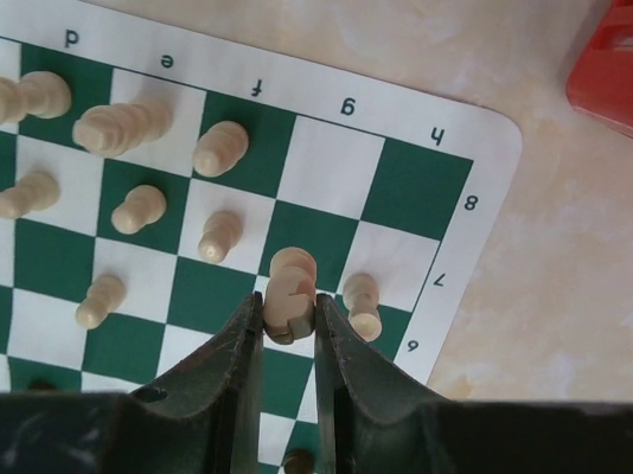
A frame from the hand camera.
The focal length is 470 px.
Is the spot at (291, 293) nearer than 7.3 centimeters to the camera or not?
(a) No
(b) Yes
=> a
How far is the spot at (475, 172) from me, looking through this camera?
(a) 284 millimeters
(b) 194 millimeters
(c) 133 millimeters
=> b
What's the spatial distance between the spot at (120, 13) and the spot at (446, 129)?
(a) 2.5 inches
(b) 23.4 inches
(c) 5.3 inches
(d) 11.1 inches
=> c
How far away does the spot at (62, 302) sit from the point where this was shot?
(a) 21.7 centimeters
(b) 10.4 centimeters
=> a
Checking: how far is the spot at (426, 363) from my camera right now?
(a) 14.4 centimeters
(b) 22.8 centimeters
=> b
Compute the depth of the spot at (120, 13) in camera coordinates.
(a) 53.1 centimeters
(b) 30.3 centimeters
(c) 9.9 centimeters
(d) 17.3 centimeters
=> d
